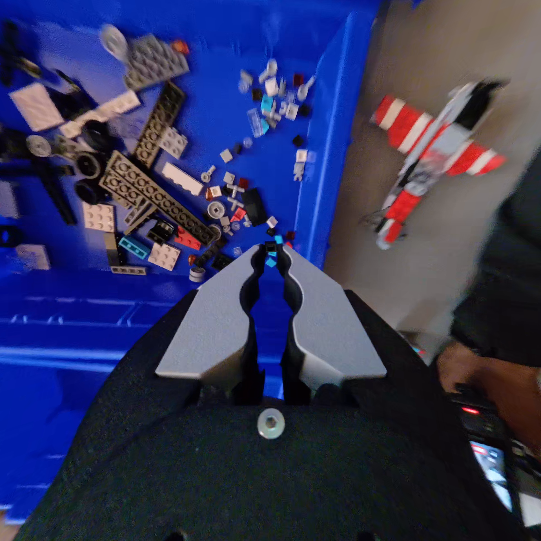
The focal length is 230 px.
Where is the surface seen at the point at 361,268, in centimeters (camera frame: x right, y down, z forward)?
(9.8, -0.2, 24.3)

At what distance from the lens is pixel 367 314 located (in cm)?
8.3

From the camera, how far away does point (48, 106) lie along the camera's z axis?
0.549ft

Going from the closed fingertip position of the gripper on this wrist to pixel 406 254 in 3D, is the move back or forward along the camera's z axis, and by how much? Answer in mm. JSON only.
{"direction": "forward", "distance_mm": 87}

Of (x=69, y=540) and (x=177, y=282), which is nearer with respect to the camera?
(x=69, y=540)

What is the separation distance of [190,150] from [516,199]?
0.295 m

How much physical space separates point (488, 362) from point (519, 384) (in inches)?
0.99

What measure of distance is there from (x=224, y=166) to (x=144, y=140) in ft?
0.208

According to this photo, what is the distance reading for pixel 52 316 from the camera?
0.541 feet

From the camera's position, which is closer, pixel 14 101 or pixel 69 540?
pixel 69 540

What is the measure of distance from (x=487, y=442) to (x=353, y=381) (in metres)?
0.217

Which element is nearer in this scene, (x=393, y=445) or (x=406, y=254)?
(x=393, y=445)

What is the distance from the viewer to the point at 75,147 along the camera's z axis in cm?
18.0

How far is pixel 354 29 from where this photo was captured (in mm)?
127

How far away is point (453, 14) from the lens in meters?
0.165

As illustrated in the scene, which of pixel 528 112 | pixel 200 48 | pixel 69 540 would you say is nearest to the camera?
pixel 69 540

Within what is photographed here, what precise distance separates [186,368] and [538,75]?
1.062 feet

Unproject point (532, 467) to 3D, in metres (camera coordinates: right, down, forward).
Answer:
(0.213, 0.160, 0.184)

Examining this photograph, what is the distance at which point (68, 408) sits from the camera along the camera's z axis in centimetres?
29.7

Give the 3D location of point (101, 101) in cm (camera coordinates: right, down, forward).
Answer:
(-12.8, -12.8, 17.2)

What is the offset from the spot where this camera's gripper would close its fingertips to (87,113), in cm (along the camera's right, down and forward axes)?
(-13.7, -10.1, 1.7)

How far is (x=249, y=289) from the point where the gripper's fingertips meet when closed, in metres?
0.058

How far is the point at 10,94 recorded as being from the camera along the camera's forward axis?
16.6 cm

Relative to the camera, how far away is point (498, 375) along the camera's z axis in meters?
0.213

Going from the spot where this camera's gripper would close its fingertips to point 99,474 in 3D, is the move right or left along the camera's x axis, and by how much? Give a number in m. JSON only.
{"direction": "left", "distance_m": 0.033}

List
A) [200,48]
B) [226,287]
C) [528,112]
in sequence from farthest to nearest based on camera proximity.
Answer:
[528,112], [200,48], [226,287]
